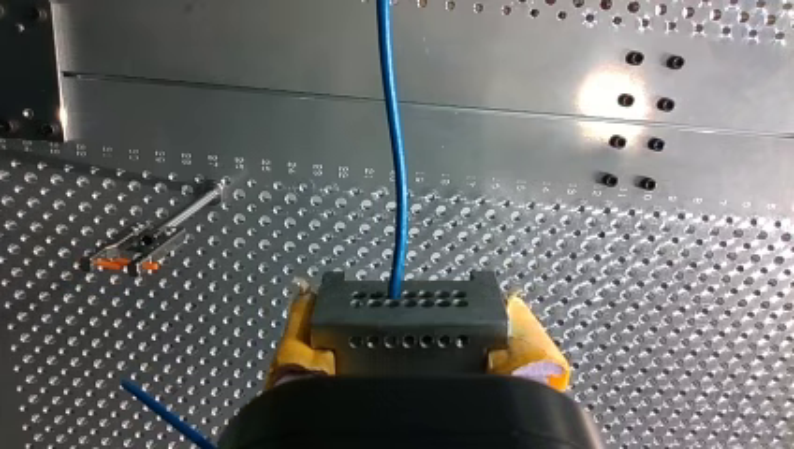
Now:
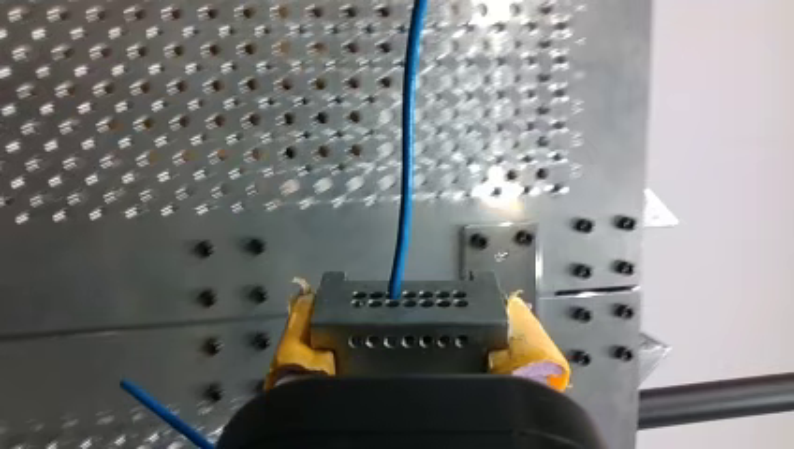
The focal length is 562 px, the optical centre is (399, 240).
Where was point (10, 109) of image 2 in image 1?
out of view
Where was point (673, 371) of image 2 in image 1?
out of view
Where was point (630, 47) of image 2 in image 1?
out of view
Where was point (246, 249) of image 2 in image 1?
[665, 65]
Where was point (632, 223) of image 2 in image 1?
out of view
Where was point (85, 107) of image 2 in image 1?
out of view
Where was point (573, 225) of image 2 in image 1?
out of view
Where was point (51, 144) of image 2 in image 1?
out of view
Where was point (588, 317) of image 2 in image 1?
out of view
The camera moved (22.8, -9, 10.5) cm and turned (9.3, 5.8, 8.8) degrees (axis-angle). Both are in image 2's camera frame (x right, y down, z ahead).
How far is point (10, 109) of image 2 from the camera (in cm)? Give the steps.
Same point in image 1: out of view, so can't triangulate
Depth ≈ 31.7 cm
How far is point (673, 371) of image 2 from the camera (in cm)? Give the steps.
Same point in image 1: out of view, so can't triangulate
Depth ≈ 44.3 cm
